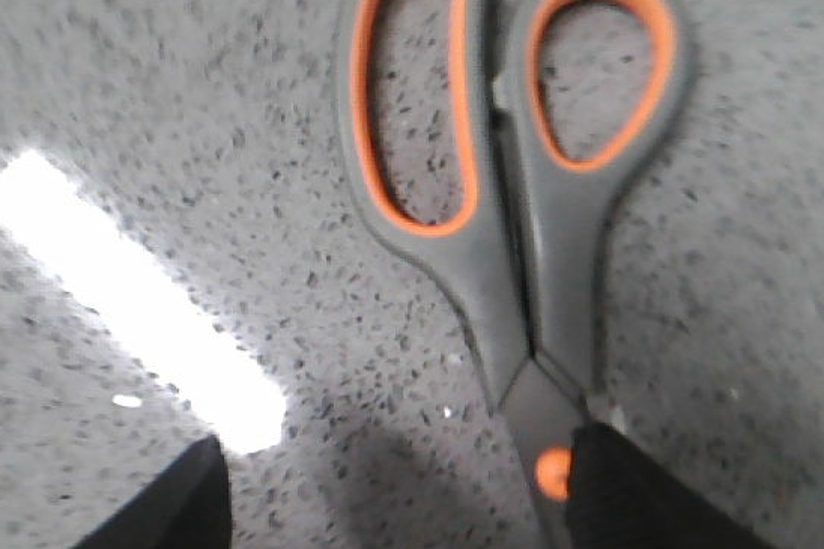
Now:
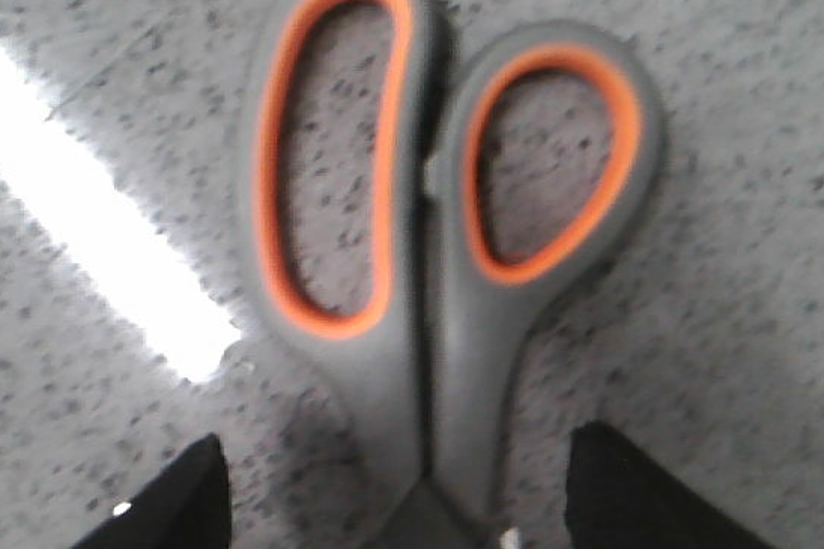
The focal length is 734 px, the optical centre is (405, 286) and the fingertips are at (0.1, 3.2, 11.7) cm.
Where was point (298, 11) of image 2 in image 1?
out of view
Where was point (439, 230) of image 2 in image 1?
[514, 136]
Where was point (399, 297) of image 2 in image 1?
[487, 195]
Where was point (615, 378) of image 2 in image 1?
[693, 258]
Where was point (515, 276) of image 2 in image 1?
[585, 166]
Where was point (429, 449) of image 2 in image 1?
[532, 330]
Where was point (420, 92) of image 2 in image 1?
[480, 27]
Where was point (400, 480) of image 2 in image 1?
[510, 358]
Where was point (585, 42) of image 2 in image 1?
out of view
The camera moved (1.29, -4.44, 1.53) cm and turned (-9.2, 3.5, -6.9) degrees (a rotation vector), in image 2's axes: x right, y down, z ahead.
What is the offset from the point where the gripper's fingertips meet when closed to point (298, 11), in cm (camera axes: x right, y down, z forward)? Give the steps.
In image 1: out of view, so can't triangulate
Estimated depth ≈ 13.2 cm
Right of the camera = (x - centre x) · depth / focal length = (298 - 405) · 13.2 / 734 = -1.9 cm
Down from the camera = (y - centre y) · depth / focal length = (11 - 286) · 13.2 / 734 = -4.9 cm
Offset = (right, down, depth) - fingertips = (-1.9, -4.9, 13.2) - (0.1, 3.2, 11.7) = (-2.0, -8.1, 1.5) cm
If I closed now, would that point be between the fingertips? no
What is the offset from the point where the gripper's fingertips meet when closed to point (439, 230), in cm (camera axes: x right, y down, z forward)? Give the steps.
In image 1: (514, 136)
Lens distortion: small
Corrected for the turn = (514, 136) rotated by (9.2, -3.5, 6.9) degrees = (498, 22)
Shift in y = 22 - 230 = -208 px
Pixels from centre = 22 - 286 = -264 px
Depth = (focal length · move down - pixels from centre · move ahead) / shift = (734 · (-4.44) - (-264) · 1.53) / (-208) = (-3258.96 - (-403.92)) / (-208) = -2855.04 / (-208) = 13.7 cm
Right of the camera = (x - centre x) · depth / focal length = (439 - 405) · 13.7 / 734 = 0.6 cm
Down from the camera = (y - centre y) · depth / focal length = (230 - 286) · 13.7 / 734 = -1.0 cm
Offset = (right, down, depth) - fingertips = (0.6, -1.0, 13.7) - (0.1, 3.2, 11.7) = (0.5, -4.2, 2.0) cm
If I closed now, would that point be between the fingertips? no
